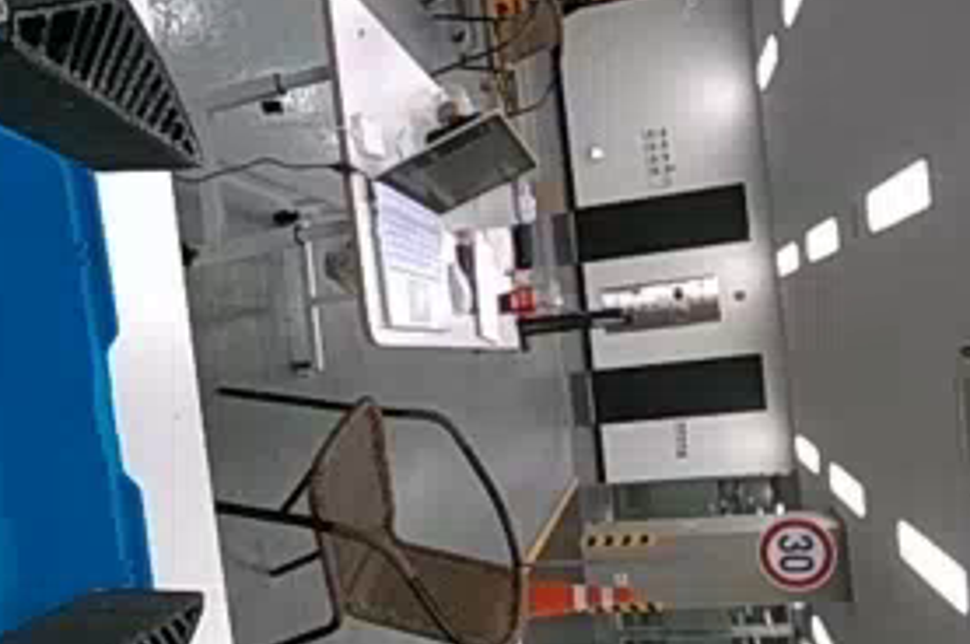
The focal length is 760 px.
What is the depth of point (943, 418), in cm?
461.1
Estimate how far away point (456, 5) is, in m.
4.98
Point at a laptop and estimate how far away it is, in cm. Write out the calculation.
Location: (477, 159)
Opposite edges: (385, 301), (485, 116)
Size in the image = √((485 − 385)² + (301 − 116)²) = 210 px
Physical size ≈ 33.7 cm
Depth = focal length × physical size / size in the image = 760 × 33.7 / 210 = 122.0 cm
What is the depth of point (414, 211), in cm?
141.0
